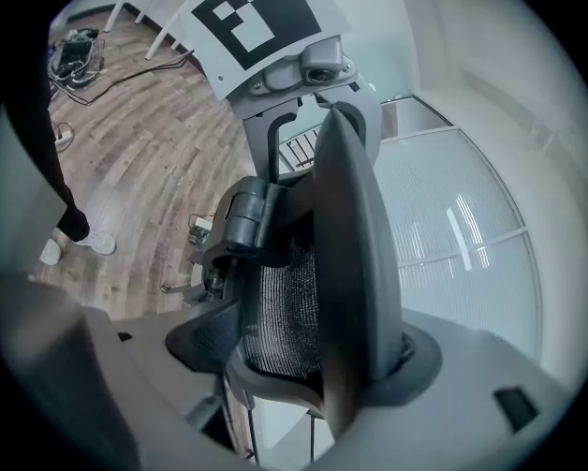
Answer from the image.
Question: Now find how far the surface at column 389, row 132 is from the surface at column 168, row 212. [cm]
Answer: 236.2

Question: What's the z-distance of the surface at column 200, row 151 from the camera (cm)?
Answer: 103.7

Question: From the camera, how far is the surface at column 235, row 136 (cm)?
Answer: 145.3

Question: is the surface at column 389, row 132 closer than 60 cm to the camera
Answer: no

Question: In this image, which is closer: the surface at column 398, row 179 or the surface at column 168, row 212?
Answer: surface at column 168, row 212

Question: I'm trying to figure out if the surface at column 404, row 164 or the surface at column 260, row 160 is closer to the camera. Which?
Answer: surface at column 260, row 160

